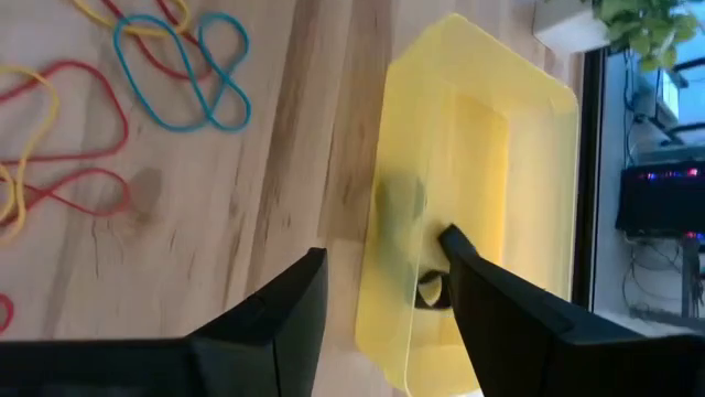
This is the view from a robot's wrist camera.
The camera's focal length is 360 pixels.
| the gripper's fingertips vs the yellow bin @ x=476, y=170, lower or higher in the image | lower |
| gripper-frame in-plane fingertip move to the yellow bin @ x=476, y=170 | right 10.4cm and down 4.0cm |
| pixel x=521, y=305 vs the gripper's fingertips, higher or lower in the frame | lower |
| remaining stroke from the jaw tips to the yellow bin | 23.8cm |
